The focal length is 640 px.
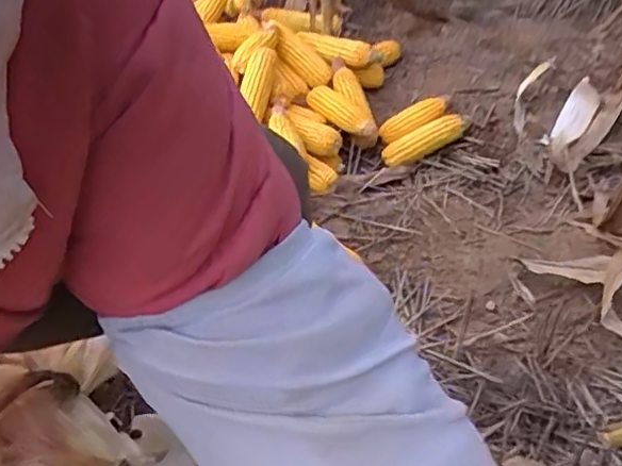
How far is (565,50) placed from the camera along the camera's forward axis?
4.775 ft

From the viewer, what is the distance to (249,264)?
27.6 cm

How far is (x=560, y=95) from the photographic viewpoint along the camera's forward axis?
1.224 m

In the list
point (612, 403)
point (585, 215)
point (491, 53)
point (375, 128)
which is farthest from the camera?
point (491, 53)

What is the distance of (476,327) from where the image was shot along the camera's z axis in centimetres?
89.7

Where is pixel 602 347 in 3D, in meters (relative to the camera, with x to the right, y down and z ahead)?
(0.398, 0.157, 0.882)

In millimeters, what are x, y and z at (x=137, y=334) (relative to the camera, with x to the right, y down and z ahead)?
(-76, 45, 277)

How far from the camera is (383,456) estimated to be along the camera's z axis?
0.297 metres

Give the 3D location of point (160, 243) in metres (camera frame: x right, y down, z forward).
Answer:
(-0.057, 0.004, 0.239)

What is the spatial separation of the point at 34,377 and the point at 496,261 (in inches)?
26.34

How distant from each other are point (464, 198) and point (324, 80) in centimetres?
36.5

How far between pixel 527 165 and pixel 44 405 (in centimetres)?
87.3

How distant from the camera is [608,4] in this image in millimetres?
1687

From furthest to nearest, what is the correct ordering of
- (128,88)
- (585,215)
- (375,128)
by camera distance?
1. (375,128)
2. (585,215)
3. (128,88)

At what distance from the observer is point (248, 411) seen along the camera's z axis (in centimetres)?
28.2

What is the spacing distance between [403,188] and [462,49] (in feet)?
1.724

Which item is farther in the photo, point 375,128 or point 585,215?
point 375,128

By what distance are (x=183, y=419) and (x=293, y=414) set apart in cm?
5.3

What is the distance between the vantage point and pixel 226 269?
0.883 feet

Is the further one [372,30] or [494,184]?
[372,30]

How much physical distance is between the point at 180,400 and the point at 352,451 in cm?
8.3

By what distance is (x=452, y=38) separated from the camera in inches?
59.09

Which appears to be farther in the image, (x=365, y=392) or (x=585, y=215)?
(x=585, y=215)
